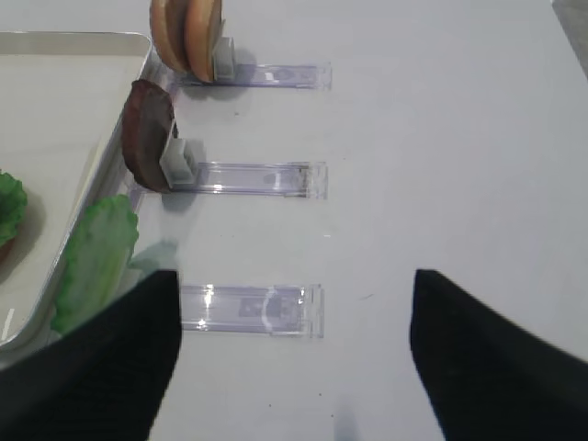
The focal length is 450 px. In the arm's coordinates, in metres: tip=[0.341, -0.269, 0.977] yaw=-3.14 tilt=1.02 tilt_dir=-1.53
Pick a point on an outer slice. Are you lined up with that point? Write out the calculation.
Outer slice: at (197, 20)
Spot straight below the gripper: (307, 430)
Offset right in the picture ~ -0.089 m
Offset up in the picture ~ 0.299 m
Picture right, in the arm's axes = (cos(yaw), sin(yaw)) = (cos(-3.14), sin(-3.14)) = (-1.000, -0.002)
Picture up, in the arm's axes = (-sin(yaw), cos(yaw)) = (0.002, -1.000)
Move = offset right * picture right + offset up * picture up = -0.089 * (-1.000, -0.002) + 0.299 * (0.002, -1.000) = (0.090, -0.299) m
New position = tip + move = (0.341, -0.269) + (0.090, -0.299) = (0.431, -0.568) m
Length of the move = sqrt(0.090**2 + (-0.299)**2) = 0.312 m
Lined up (within 0.02 m)? 0.312 >= 0.02, so no
